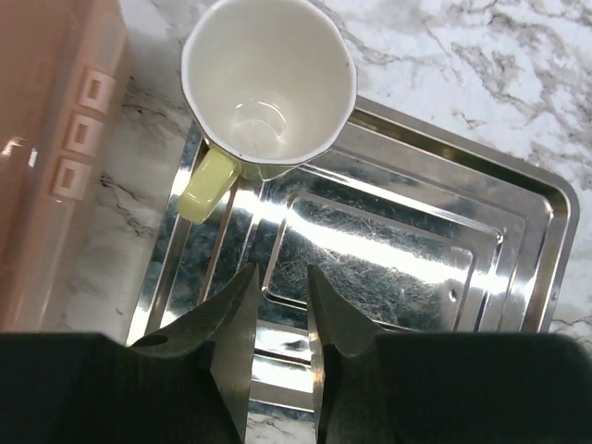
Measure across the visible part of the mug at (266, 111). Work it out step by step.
Actual size: about 7.4 cm
Endpoints: (191, 110), (349, 114)
Size in the image = sqrt((349 - 191)^2 + (114 - 110)^2) = 158 px
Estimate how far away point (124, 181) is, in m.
0.262
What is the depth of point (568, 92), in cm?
33.9
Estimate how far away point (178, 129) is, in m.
0.268
